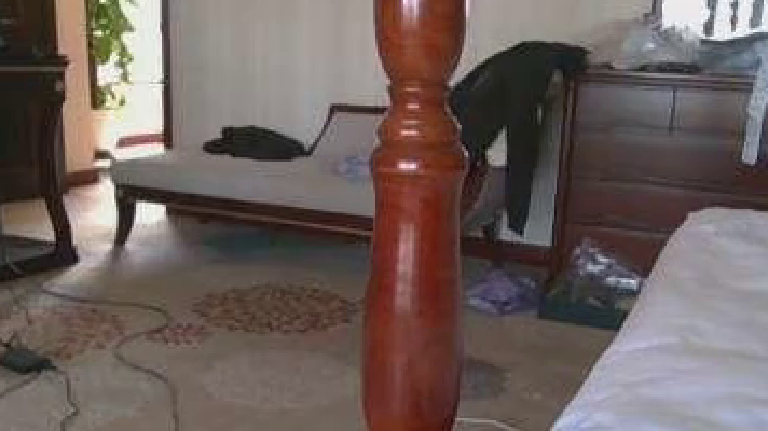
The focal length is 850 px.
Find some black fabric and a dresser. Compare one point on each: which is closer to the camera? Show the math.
Black fabric: at (247, 141), depth ≈ 400.2 cm
Dresser: at (654, 141), depth ≈ 309.8 cm
Comparison: 309.8 < 400.2
Closer: dresser
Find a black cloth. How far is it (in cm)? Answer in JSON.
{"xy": [501, 93], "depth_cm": 292.7}
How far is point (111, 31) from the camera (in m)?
5.308
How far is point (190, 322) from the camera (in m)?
2.809
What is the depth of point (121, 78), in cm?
549.3
